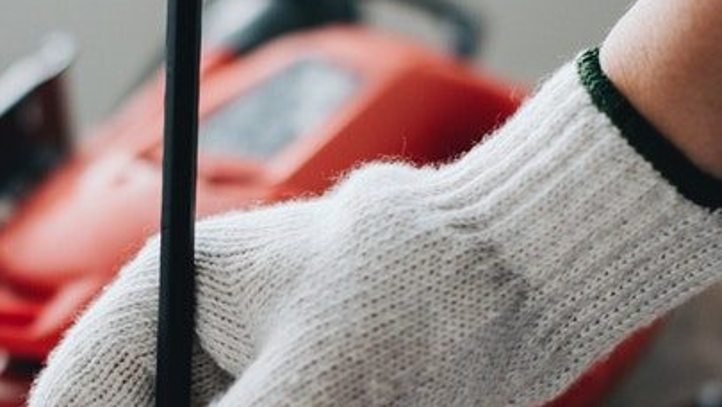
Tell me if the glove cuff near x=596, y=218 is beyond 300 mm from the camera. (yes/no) Yes.
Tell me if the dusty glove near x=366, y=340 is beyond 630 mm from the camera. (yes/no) No.
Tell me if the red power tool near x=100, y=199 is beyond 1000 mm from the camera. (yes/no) No.
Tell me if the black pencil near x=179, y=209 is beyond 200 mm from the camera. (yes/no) Yes.
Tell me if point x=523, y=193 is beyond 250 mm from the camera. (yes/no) Yes.
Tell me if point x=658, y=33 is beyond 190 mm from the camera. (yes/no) Yes.
